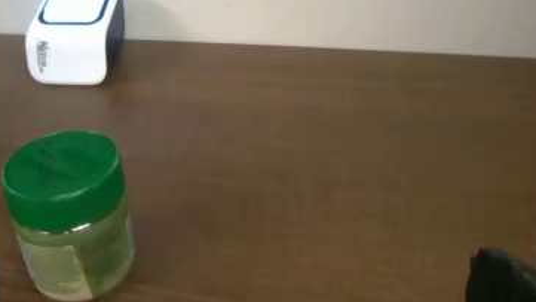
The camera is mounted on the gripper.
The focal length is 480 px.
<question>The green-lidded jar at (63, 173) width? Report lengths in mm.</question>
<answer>61mm.</answer>
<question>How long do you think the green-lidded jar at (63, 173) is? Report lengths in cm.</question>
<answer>10.0cm.</answer>
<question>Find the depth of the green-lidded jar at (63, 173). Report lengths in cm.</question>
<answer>26.4cm.</answer>
